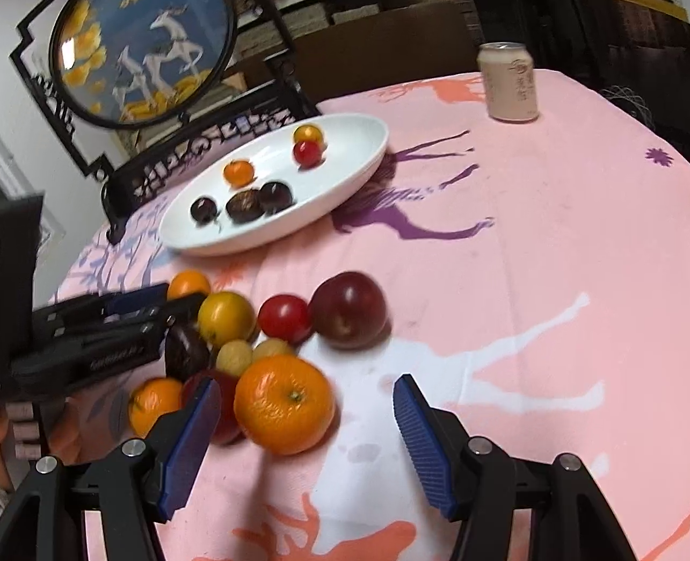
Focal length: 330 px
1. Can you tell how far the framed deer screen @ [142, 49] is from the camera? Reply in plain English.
Approximately 33.1 centimetres.
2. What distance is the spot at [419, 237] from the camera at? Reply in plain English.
22.3 centimetres, roughly.
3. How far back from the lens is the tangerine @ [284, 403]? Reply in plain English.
It's roughly 12.7 centimetres from the lens.
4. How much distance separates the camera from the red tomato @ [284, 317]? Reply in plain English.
It's 17.7 centimetres away.
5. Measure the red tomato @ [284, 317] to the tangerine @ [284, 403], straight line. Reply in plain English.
It's about 5.9 centimetres.
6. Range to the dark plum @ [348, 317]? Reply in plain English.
Roughly 15.8 centimetres.
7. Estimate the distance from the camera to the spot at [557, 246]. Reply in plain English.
Looks like 17.7 centimetres.
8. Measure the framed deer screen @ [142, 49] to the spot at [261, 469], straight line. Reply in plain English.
54.4 centimetres
